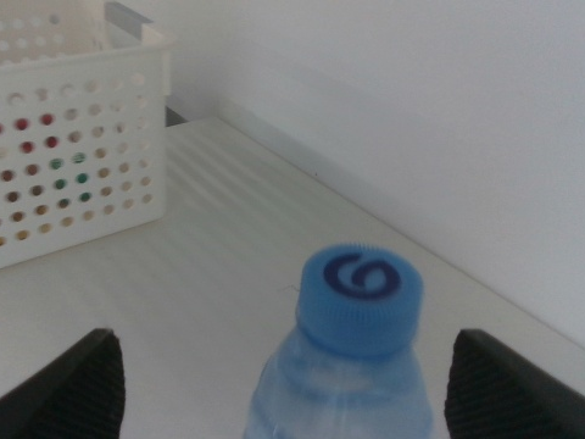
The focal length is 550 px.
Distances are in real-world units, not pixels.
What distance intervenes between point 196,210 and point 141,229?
52 millimetres

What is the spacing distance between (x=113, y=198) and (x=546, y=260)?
0.975 ft

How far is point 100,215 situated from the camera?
15.70 inches

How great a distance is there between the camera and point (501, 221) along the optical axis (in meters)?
0.379

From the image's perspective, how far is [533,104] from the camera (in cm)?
33.1

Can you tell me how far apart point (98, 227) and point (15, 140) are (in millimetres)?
97

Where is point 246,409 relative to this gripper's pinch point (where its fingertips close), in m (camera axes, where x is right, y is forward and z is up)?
(-0.023, 0.170, -0.067)

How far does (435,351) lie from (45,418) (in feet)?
0.949

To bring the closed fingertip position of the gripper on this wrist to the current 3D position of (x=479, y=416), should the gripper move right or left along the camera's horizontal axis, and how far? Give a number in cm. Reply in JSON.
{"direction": "right", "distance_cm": 3.6}

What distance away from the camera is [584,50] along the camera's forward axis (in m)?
0.298

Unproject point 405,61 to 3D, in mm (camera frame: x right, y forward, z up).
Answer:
(78, 392, 110)

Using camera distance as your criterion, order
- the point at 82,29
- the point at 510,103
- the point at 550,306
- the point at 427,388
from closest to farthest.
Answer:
the point at 427,388 → the point at 510,103 → the point at 550,306 → the point at 82,29

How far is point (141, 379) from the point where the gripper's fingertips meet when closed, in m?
0.206

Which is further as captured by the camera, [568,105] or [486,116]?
[486,116]

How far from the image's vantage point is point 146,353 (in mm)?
317

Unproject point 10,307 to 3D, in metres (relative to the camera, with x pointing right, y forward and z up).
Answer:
(-0.179, 0.340, -0.056)

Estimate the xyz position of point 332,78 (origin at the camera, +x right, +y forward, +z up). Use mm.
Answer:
(32, 459, 116)

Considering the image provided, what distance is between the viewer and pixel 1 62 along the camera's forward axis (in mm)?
460

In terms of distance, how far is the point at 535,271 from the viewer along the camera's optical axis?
373 millimetres

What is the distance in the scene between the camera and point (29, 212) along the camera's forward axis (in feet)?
1.177

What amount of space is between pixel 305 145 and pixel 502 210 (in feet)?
0.656

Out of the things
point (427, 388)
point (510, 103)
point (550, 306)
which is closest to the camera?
point (427, 388)

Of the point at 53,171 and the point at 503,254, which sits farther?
the point at 503,254

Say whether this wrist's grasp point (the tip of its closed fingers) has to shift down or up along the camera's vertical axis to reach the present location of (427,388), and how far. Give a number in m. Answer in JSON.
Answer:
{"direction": "down", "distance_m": 0.061}

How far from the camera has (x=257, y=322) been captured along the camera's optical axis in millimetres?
346

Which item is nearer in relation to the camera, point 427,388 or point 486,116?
point 427,388

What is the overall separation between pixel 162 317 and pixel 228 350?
0.051m
